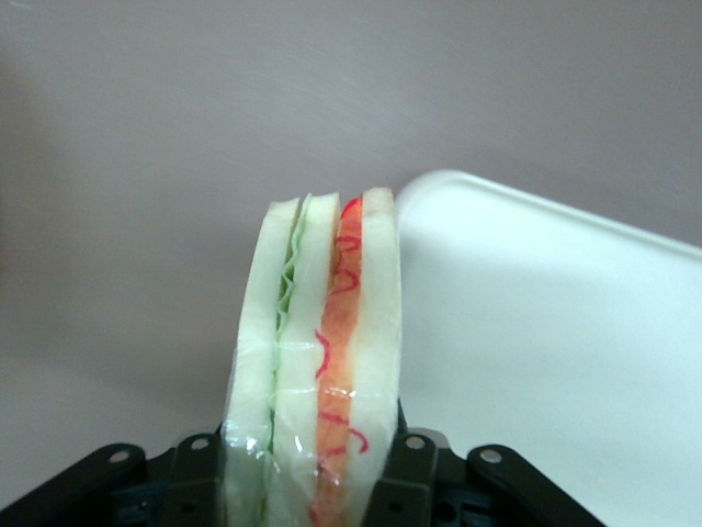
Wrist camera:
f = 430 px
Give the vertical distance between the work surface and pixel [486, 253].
0.0 centimetres

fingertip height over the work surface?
11.0 centimetres

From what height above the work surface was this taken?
25.9 centimetres

